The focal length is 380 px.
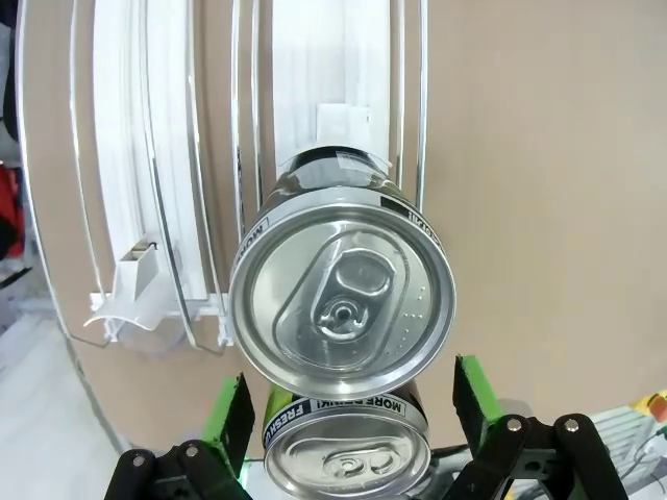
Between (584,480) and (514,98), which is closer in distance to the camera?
(584,480)

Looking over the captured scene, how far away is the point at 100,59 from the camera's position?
0.586 feet

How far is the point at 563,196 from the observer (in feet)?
0.746

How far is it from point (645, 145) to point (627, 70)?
60mm

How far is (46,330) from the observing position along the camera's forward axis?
3.868ft

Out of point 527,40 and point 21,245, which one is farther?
point 21,245

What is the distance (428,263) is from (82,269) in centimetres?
26.0

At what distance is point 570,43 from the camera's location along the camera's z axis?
7.31 inches

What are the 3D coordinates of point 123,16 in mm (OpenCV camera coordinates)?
(-126, -144, 169)

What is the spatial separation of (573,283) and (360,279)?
24.9cm

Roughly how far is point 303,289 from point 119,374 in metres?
0.279

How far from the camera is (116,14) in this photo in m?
0.168

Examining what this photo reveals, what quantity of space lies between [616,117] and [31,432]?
1687 millimetres

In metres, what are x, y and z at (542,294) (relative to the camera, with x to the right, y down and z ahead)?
(0.158, 0.029, 0.257)

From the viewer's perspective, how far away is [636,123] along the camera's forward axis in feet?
0.671

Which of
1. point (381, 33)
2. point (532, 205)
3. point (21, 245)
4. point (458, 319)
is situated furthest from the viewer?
point (21, 245)

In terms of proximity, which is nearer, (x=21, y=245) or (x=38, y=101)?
(x=38, y=101)

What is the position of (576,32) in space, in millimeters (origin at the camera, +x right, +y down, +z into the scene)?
(161, -148, 182)

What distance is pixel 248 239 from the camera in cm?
8.5

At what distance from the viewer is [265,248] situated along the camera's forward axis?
0.083 meters

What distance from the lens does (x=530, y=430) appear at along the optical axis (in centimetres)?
8.9

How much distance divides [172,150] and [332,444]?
181 mm

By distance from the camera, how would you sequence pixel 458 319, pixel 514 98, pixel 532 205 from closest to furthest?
pixel 514 98, pixel 532 205, pixel 458 319
